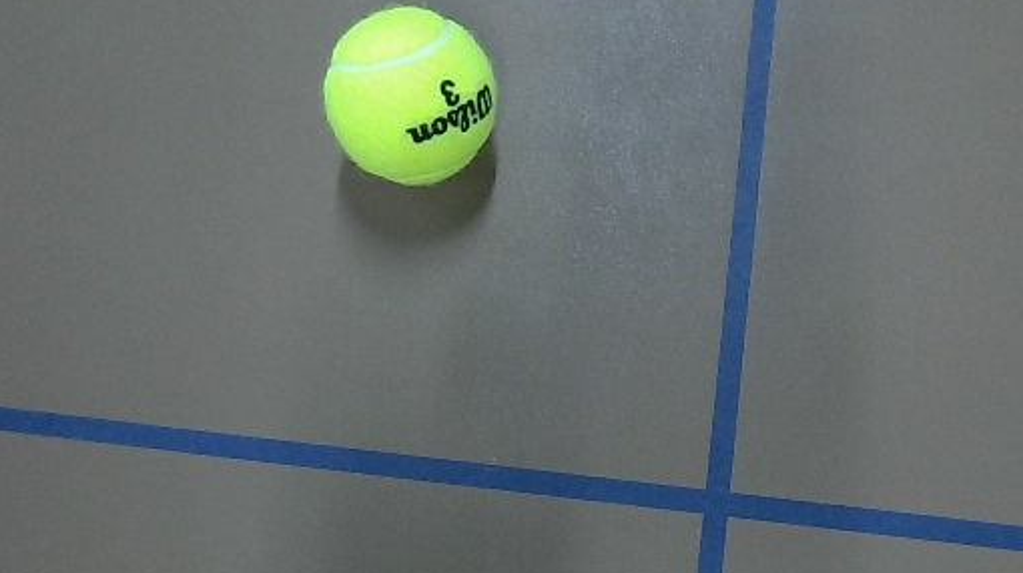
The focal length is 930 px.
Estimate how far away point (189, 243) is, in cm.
40.9
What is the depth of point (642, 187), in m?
0.407
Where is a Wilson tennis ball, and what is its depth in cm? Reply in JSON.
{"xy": [410, 91], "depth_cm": 35.0}
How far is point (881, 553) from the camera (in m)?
0.378
